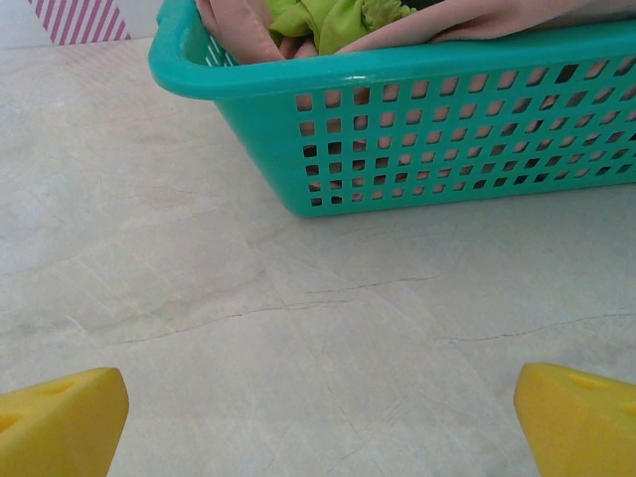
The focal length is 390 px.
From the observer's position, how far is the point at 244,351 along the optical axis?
176mm

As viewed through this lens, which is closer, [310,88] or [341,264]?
[310,88]

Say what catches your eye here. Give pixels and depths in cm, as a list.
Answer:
- basket (417, 130): 15.9 cm

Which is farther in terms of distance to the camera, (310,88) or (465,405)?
(465,405)

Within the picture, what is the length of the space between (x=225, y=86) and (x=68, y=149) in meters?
0.231

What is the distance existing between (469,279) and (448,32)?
0.367 ft

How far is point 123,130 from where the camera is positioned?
0.300 meters

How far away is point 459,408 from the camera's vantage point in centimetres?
15.1

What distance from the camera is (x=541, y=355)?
0.161m

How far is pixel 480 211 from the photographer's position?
8.44 inches

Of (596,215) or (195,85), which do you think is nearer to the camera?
(195,85)

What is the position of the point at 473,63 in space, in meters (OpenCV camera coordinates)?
(0.049, -0.055, 0.119)

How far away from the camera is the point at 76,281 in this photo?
0.210 m

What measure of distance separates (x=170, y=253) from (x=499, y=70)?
0.178 metres

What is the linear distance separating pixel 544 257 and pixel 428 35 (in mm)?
127

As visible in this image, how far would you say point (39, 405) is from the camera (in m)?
0.072

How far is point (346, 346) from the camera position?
172 millimetres

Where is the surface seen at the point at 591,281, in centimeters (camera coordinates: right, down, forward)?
(13.0, 2.0, 18.1)
